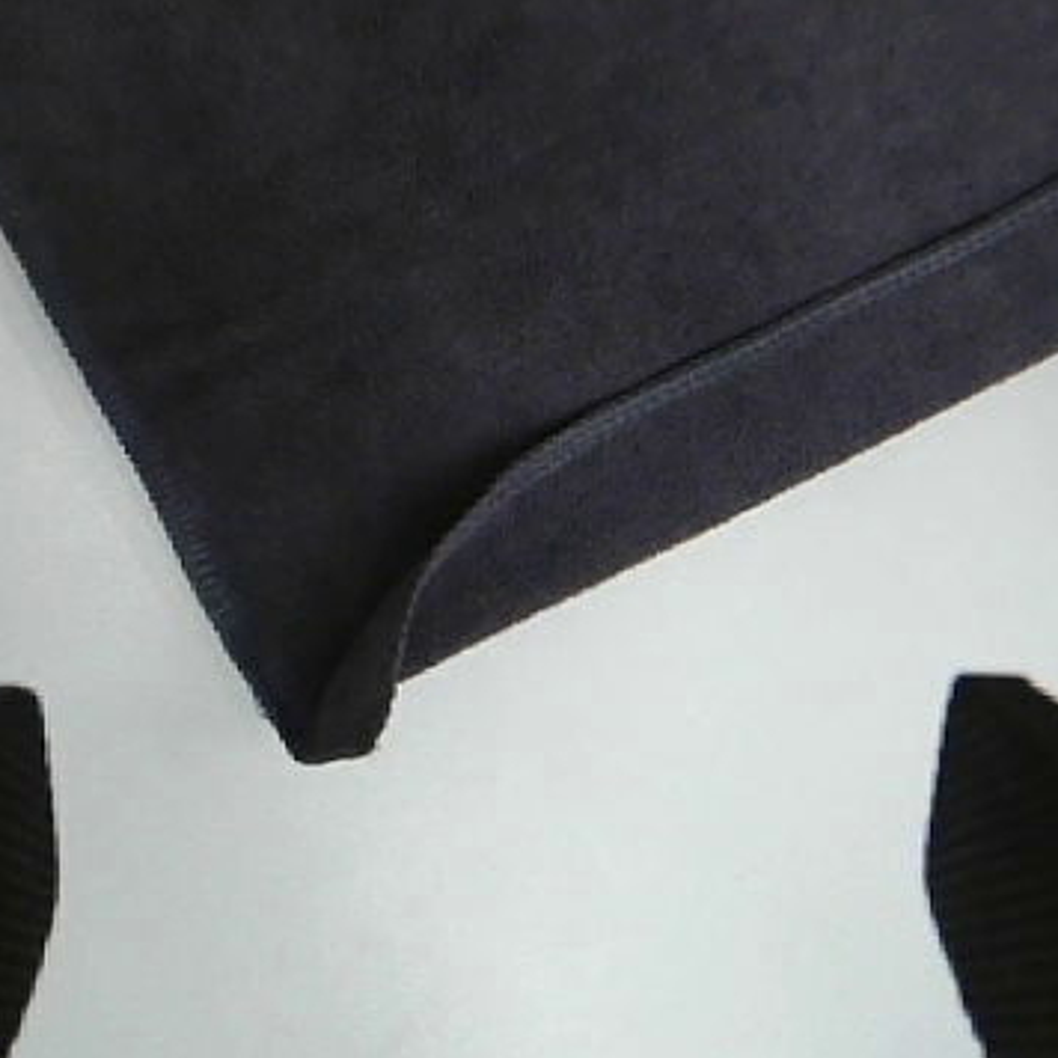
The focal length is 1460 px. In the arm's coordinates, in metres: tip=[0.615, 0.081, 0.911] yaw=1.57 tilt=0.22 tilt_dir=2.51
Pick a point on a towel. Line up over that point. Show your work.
Towel: pixel (673, 144)
Going straight down, the gripper lands at: (361, 395)
Error right in the image ≈ 0.061 m
Error up in the image ≈ 0.051 m
Image right, in the arm's axes = (cos(yaw), sin(yaw)) = (cos(1.57), sin(1.57)) = (0.001, 1.000)
Image up, in the arm's axes = (-sin(yaw), cos(yaw)) = (-1.000, 0.001)
Move = error right × image right + error up × image up = 0.061 × (0.001, 1.000) + 0.051 × (-1.000, 0.001) = (-0.051, 0.061) m
Target = tip + move = (0.615, 0.081) + (-0.051, 0.061) = (0.564, 0.142) m
Distance to move = √((-0.051)² + 0.061²) = 0.080 m
Already lined up (within 0.02 m)? 0.080 ≥ 0.02, so no
